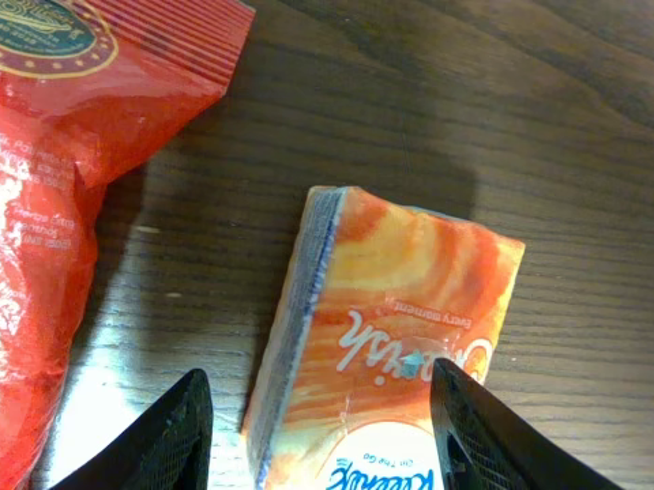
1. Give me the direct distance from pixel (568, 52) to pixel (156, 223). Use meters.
Estimated: 0.134 m.
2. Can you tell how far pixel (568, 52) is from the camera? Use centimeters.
That's 13.9 cm.
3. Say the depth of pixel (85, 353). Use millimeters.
Estimated at 107 mm.
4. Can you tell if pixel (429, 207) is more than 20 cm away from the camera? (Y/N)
N
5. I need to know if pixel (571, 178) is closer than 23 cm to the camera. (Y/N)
Y
